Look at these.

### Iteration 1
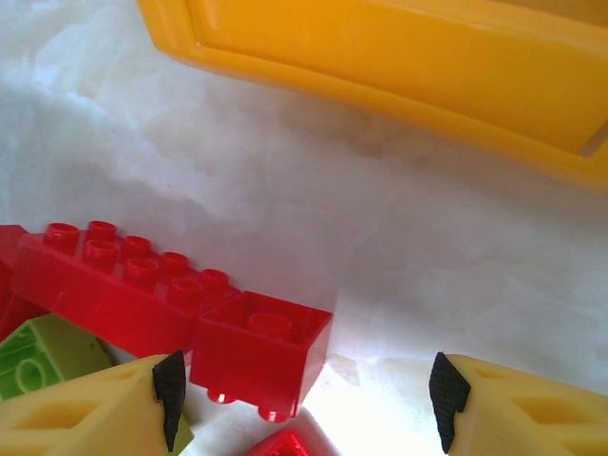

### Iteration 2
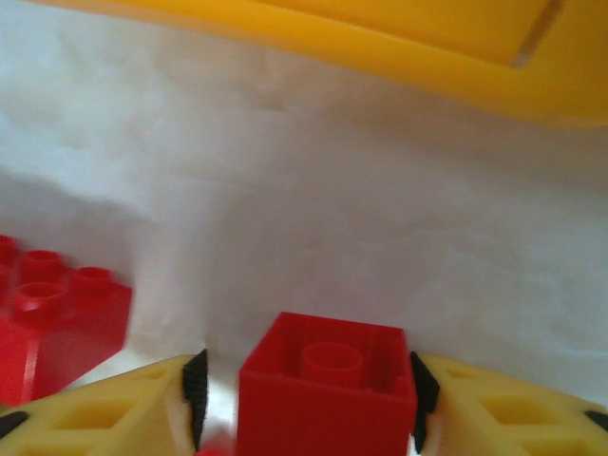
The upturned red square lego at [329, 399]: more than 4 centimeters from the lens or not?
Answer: yes
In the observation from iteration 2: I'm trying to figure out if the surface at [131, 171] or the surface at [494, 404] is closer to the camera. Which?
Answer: surface at [494, 404]
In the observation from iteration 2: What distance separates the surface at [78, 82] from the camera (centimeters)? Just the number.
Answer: 10.1
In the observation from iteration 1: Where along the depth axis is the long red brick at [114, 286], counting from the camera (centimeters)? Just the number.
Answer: 10.6
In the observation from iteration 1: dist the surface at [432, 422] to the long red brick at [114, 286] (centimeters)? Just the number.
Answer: 10.4
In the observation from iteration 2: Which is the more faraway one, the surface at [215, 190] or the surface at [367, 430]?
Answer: surface at [215, 190]
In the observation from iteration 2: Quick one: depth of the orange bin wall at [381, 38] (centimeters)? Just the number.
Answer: 5.4
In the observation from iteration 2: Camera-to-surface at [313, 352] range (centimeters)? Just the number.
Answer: 8.0
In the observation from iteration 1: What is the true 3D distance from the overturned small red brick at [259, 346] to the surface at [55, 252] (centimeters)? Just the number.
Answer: 6.9
